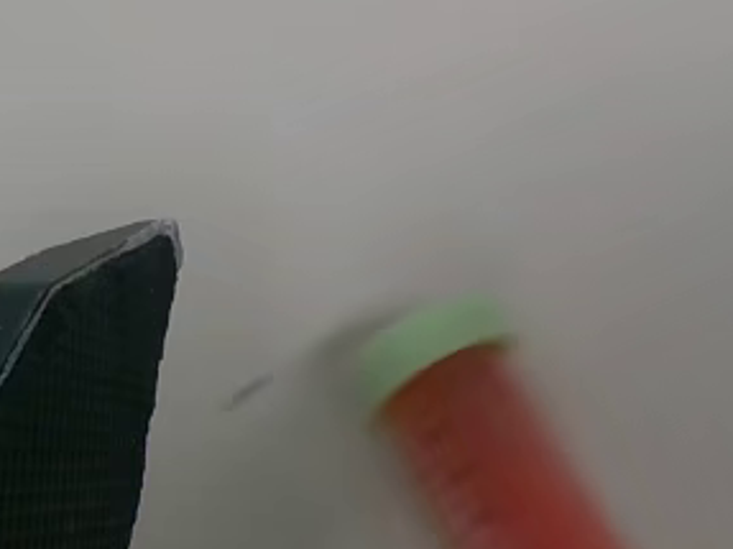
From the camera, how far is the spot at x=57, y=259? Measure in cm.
8.4 cm
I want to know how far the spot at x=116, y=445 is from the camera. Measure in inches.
3.4 in
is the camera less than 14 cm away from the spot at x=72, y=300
Yes
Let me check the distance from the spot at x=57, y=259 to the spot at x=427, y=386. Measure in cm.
10.4 cm
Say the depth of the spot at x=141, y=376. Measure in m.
0.092 m
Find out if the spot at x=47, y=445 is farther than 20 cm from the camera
No
